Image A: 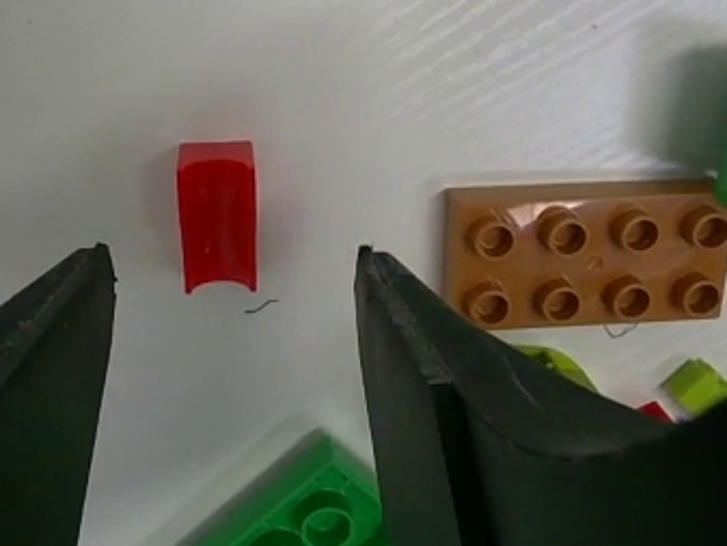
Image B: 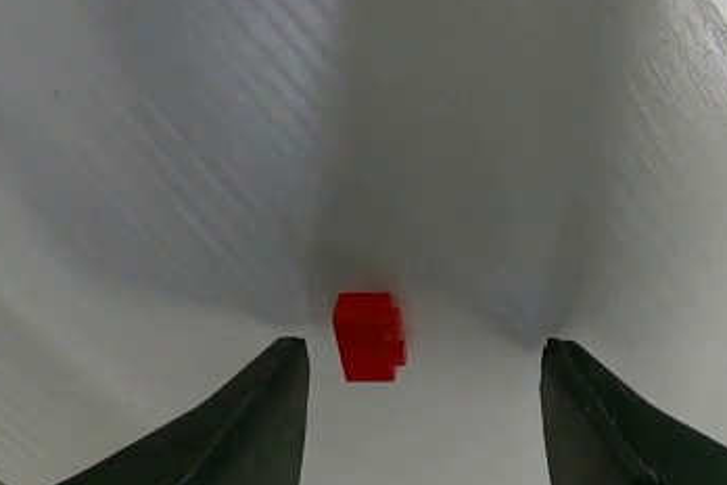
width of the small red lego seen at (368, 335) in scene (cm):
1.3
